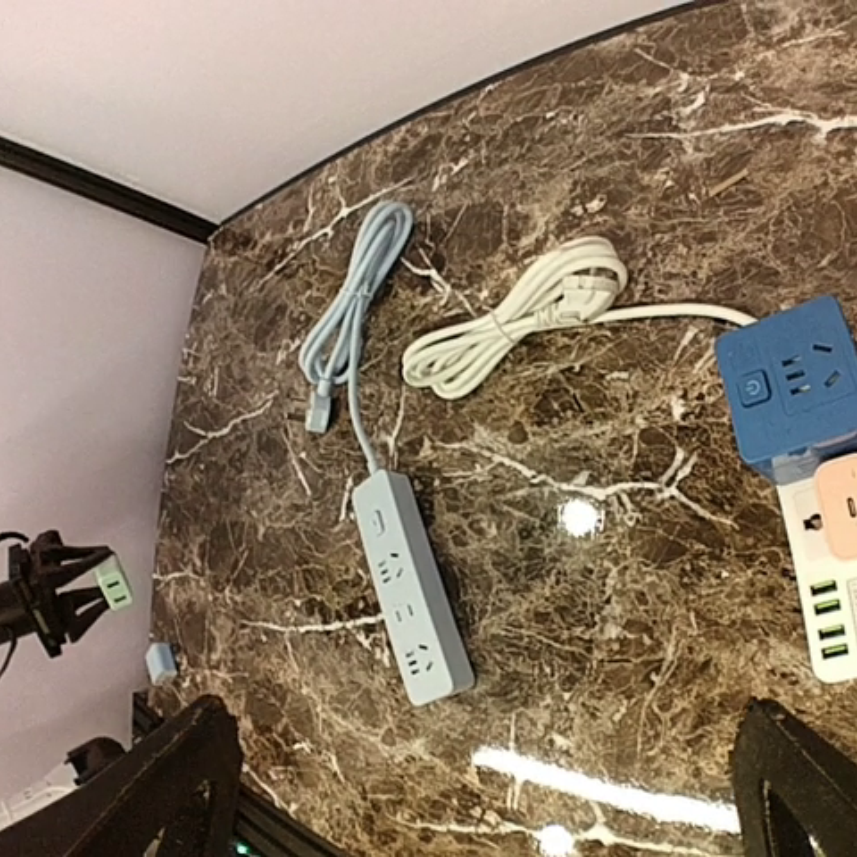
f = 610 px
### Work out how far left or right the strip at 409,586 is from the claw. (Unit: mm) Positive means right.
-55

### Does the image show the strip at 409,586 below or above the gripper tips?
above

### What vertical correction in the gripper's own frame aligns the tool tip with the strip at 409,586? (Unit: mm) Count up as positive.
-190

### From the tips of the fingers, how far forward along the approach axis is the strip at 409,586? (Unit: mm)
265

